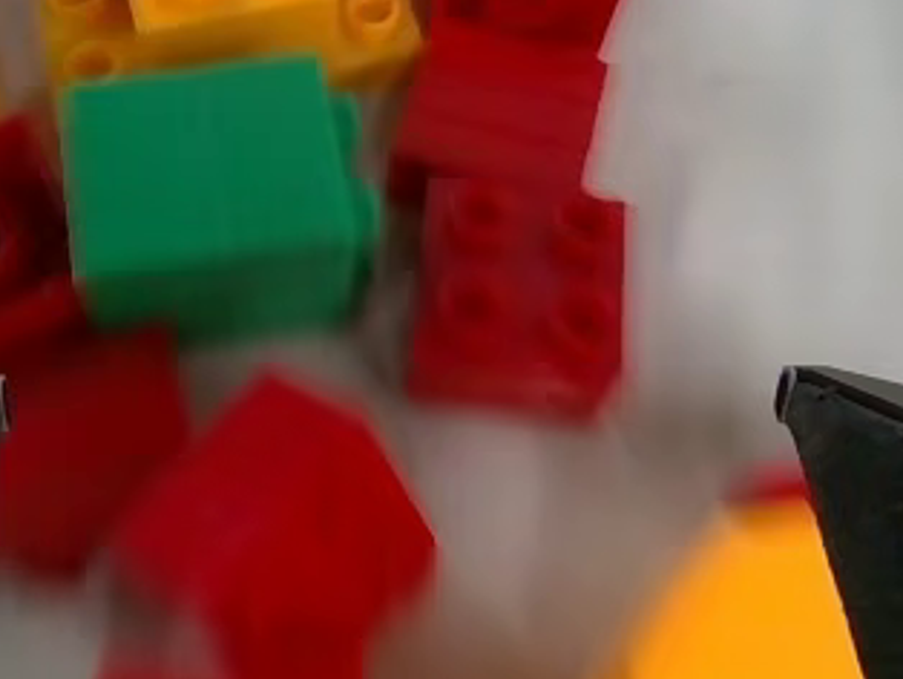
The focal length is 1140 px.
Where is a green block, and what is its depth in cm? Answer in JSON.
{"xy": [225, 217], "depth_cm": 14.4}
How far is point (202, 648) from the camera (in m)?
0.15
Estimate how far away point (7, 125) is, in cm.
15.6
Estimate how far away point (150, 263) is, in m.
0.14
